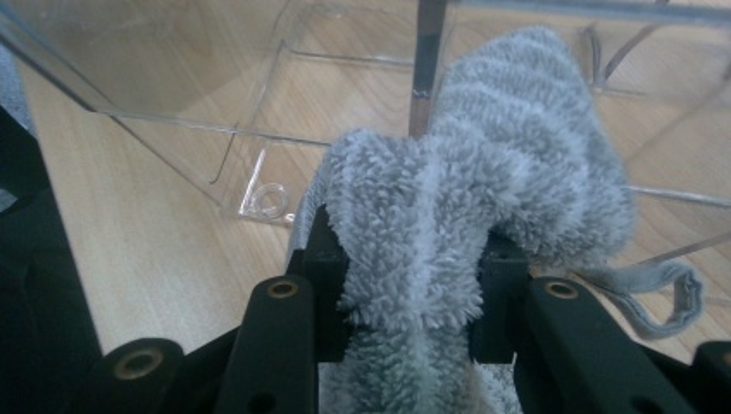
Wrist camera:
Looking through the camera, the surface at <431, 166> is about 79 mm away.
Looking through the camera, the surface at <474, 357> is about 76 mm away.
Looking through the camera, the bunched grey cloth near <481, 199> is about 78 mm away.
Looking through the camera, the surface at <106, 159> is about 187 mm away.
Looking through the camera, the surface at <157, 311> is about 157 mm away.
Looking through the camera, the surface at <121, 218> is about 174 mm away.
